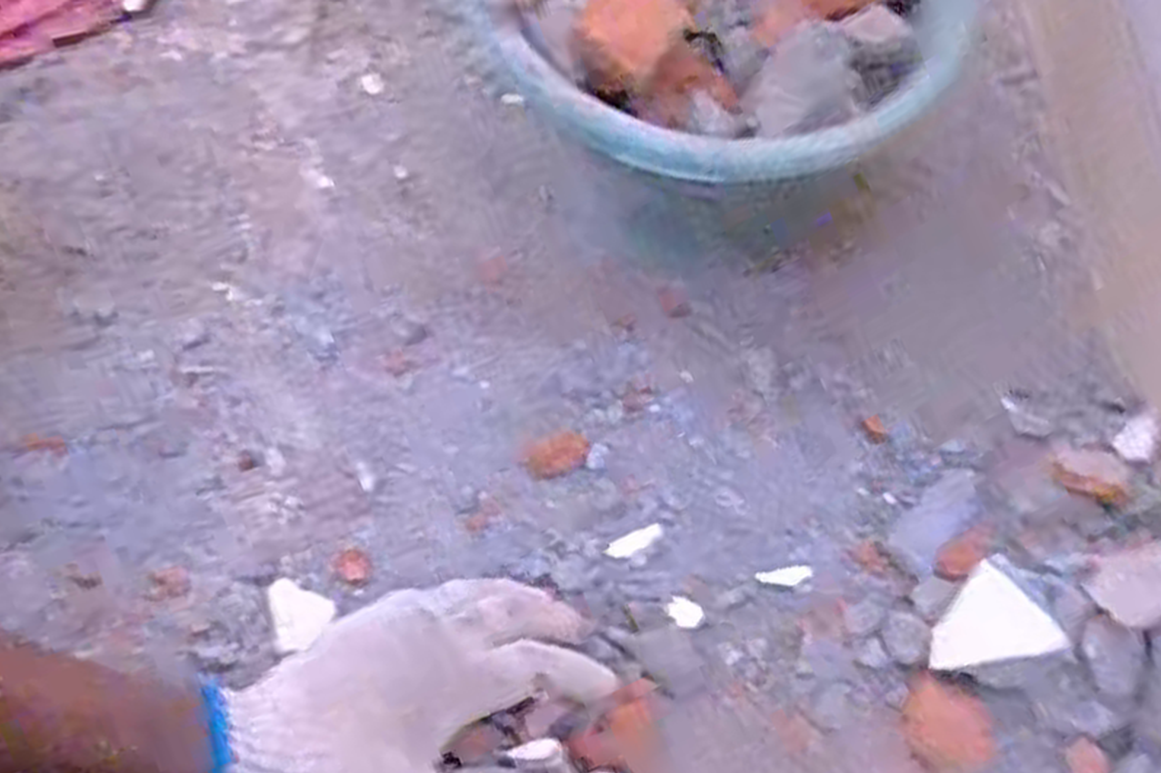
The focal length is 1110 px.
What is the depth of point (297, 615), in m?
0.578
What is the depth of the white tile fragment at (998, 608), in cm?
54.7
